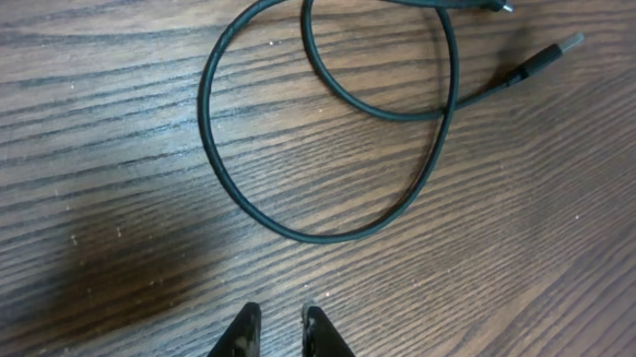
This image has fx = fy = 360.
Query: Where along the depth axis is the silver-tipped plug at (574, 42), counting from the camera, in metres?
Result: About 0.182 metres.
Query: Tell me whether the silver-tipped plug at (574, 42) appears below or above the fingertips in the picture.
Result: Above.
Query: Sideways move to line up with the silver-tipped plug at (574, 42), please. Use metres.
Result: Right 0.149 metres.
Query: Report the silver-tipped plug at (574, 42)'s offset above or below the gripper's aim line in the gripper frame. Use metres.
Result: Up 0.064 metres.
